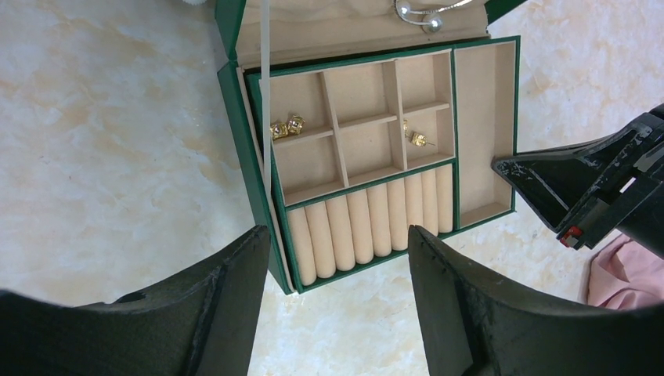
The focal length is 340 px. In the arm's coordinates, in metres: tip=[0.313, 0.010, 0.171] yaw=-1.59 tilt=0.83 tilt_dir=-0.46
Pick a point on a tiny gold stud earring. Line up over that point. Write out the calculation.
Tiny gold stud earring: pixel (296, 121)
Going straight down, the gripper lands at: (283, 200)
Gap right in the picture ≈ 0.011 m
Gap up in the picture ≈ 0.052 m
Picture right, in the arm's axes = (cos(yaw), sin(yaw)) = (cos(-1.59), sin(-1.59)) = (-0.019, -1.000)
Picture up, in the arm's axes = (-sin(yaw), cos(yaw)) = (1.000, -0.019)
Move = gap right × picture right + gap up × picture up = 0.011 × (-0.019, -1.000) + 0.052 × (1.000, -0.019) = (0.052, -0.012) m
Target = tip + move = (0.313, 0.010) + (0.052, -0.012) = (0.365, -0.002) m
Length of the move = √(0.052² + (-0.012)²) = 0.053 m
Lined up before moving (within 0.02 m)? 0.053 ≥ 0.02, so no
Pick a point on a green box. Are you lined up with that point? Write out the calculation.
Green box: pixel (298, 64)
Going straight down, the gripper lands at: (283, 200)
Gap right in the picture ≈ 0.013 m
Gap up in the picture ≈ 0.090 m
Picture right, in the arm's axes = (cos(yaw), sin(yaw)) = (cos(-1.59), sin(-1.59)) = (-0.019, -1.000)
Picture up, in the arm's axes = (-sin(yaw), cos(yaw)) = (1.000, -0.019)
Move = gap right × picture right + gap up × picture up = 0.013 × (-0.019, -1.000) + 0.090 × (1.000, -0.019) = (0.090, -0.015) m
Target = tip + move = (0.313, 0.010) + (0.090, -0.015) = (0.403, -0.005) m
Length of the move = √(0.090² + (-0.015)²) = 0.091 m
Lined up (within 0.02 m)? 0.091 ≥ 0.02, so no
